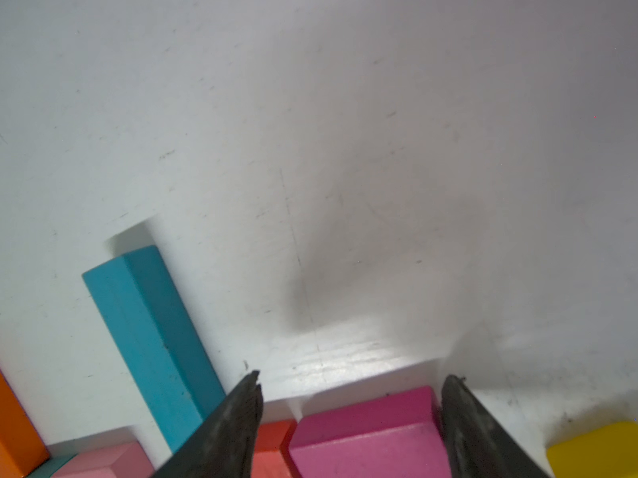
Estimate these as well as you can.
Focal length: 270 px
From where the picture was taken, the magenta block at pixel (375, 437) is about 9 cm away.
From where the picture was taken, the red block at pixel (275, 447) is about 11 cm away.
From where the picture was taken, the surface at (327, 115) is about 9 cm away.
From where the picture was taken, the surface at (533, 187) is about 7 cm away.
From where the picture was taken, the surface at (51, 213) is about 14 cm away.
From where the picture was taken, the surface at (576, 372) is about 8 cm away.
